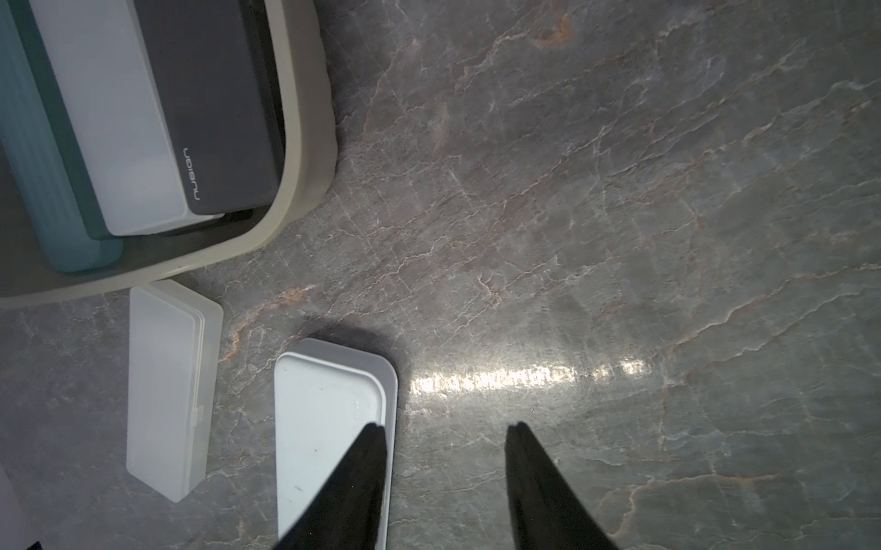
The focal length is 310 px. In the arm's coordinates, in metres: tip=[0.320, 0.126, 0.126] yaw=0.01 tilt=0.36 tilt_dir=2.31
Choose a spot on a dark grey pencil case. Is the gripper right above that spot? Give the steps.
Dark grey pencil case: at (214, 110)
Spot straight below the gripper: (487, 315)
Offset right in the picture ~ -0.139 m
Offset up in the picture ~ 0.112 m
Picture right, in the arm's axes = (cos(yaw), sin(yaw)) = (cos(0.01), sin(0.01)) = (1.000, 0.010)
Picture up, in the arm's axes = (-sin(yaw), cos(yaw)) = (-0.010, 1.000)
Move = offset right * picture right + offset up * picture up = -0.139 * (1.000, 0.010) + 0.112 * (-0.010, 1.000) = (-0.140, 0.111) m
Target = tip + move = (0.320, 0.126) + (-0.140, 0.111) = (0.180, 0.237) m
Length of the move = sqrt((-0.140)**2 + 0.111**2) = 0.179 m
Lined up (within 0.02 m)? 0.179 >= 0.02, so no
